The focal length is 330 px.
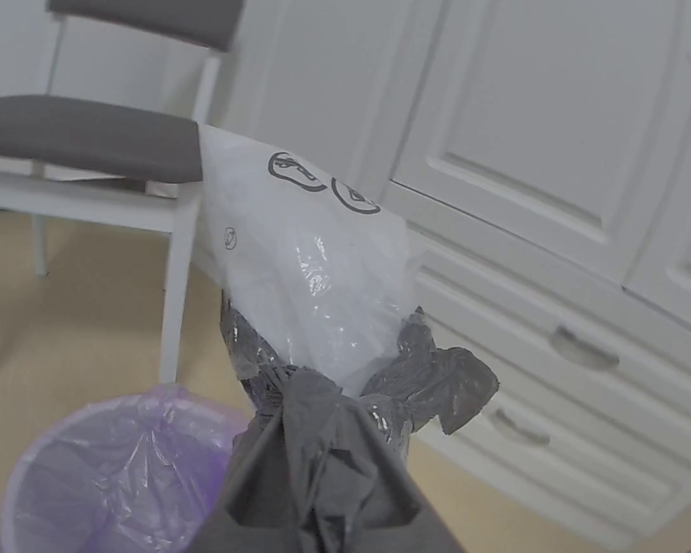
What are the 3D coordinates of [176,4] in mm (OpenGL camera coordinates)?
(-315, 504, -444)

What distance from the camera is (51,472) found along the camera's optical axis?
0.638 ft

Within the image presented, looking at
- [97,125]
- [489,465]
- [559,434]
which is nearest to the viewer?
[97,125]

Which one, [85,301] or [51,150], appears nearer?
[51,150]

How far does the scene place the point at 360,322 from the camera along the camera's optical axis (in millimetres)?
102

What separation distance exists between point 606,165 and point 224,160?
0.503m

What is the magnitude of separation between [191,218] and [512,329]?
49.1 cm

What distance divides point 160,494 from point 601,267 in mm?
600

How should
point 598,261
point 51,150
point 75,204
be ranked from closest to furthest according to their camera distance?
1. point 51,150
2. point 75,204
3. point 598,261

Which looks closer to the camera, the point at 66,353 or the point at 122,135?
the point at 122,135

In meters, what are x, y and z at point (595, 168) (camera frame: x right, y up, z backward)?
(0.355, 0.137, -0.389)

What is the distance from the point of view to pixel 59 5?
1.119 ft

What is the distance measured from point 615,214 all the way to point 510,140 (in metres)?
0.184

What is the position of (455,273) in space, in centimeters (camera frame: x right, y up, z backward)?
(17.8, 0.2, -52.8)

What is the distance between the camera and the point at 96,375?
1.653 feet

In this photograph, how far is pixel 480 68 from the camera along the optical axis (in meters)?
0.424

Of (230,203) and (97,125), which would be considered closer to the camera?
(230,203)

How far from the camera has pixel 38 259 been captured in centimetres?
58.6

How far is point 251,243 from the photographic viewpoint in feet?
0.333

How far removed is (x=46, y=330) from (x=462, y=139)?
0.853m

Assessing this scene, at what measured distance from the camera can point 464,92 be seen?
0.447m

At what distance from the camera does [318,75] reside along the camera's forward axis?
0.554 m

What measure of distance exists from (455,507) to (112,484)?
561 millimetres
